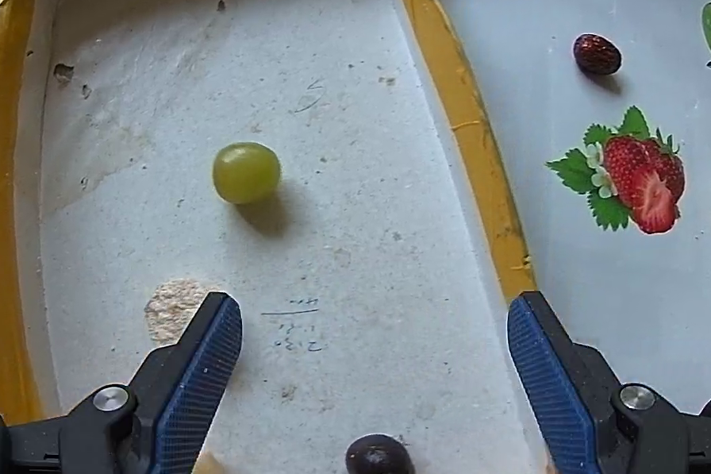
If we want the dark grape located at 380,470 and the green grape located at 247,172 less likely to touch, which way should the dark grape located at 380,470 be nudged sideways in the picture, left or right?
Right.
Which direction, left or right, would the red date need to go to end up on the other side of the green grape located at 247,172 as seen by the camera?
Left.
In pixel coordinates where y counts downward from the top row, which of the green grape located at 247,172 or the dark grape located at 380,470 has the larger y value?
The dark grape.
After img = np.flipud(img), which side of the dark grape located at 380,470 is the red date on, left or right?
Right.
